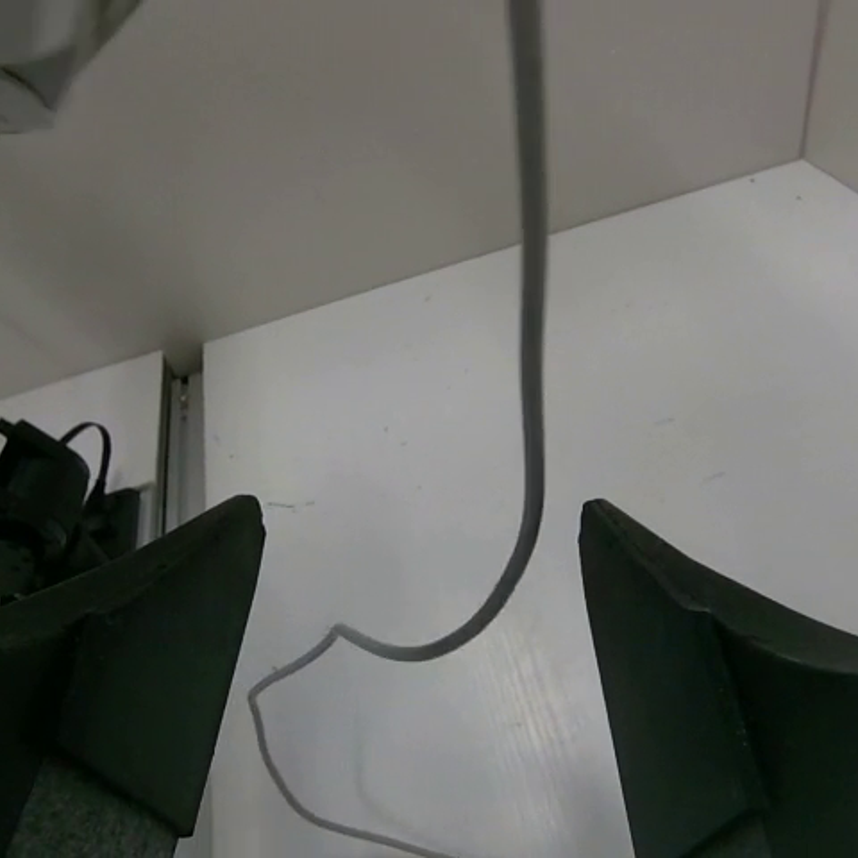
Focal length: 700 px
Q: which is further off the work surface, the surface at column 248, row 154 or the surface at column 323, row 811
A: The surface at column 248, row 154
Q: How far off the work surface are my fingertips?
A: Approx. 29.9 centimeters
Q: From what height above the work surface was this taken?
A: Approx. 41.6 centimeters
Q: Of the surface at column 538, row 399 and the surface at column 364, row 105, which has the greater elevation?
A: The surface at column 364, row 105
